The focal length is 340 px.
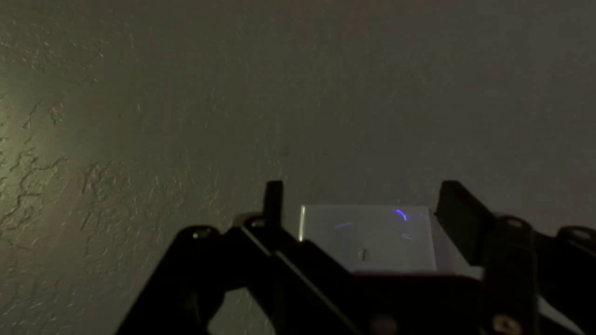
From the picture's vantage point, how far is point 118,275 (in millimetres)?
225

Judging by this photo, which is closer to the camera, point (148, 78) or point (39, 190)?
point (39, 190)

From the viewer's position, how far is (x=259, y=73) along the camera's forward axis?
0.295 metres

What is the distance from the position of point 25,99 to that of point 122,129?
0.413 feet

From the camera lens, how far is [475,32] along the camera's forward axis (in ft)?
0.920

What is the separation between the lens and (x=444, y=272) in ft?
0.640

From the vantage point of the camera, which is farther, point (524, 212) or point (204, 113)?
point (204, 113)

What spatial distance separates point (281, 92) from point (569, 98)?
0.677 feet

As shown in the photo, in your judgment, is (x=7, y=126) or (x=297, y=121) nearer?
(x=297, y=121)

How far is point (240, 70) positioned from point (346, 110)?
0.107 m

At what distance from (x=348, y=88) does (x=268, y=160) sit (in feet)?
0.287

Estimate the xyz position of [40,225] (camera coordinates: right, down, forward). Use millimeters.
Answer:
(-192, 42, 253)

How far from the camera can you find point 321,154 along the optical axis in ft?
0.806

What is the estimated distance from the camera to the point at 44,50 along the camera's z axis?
0.366m

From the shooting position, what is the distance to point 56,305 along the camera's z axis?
8.68 inches

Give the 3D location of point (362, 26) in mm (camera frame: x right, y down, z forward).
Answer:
(56, -127, 305)

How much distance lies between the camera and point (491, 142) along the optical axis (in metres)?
0.230

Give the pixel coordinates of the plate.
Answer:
[372,232]
